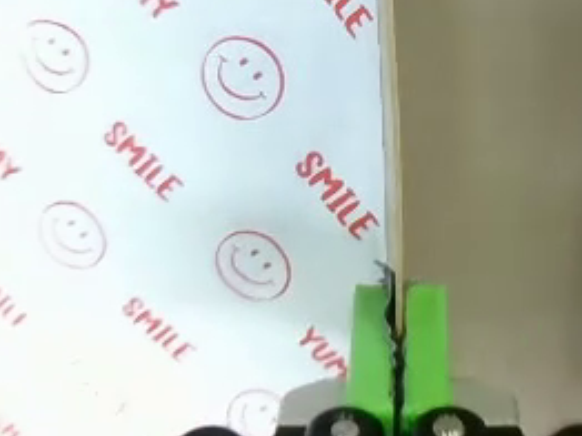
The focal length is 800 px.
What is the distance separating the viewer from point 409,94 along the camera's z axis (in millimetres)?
159

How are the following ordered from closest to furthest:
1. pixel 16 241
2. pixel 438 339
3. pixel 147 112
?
pixel 438 339, pixel 147 112, pixel 16 241

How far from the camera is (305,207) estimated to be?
15.8cm

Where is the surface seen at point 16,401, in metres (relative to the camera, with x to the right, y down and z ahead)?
(-0.072, 0.049, 0.201)

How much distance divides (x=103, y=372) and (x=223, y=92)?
0.079 metres

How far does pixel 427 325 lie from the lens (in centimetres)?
13.1

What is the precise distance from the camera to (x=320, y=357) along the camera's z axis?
0.173 m

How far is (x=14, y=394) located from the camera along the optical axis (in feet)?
0.656

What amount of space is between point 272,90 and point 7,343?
9.8 centimetres

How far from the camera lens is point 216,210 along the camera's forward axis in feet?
0.530

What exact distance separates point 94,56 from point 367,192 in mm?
60

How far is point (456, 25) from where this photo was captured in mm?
151

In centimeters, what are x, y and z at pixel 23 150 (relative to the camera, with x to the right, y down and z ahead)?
(-5.8, -1.3, 16.7)

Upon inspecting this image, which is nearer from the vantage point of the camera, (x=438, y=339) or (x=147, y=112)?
(x=438, y=339)

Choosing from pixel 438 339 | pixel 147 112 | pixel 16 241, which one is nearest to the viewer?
pixel 438 339

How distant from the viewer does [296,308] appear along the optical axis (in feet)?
0.553

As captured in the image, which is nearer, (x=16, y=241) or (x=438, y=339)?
(x=438, y=339)

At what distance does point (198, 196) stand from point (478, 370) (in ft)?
0.253

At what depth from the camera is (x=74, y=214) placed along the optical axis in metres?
0.171

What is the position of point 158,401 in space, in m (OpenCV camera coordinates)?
(-0.032, 0.044, 0.188)

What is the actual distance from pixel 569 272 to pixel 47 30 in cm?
12.1

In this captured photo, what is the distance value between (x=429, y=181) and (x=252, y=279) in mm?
42
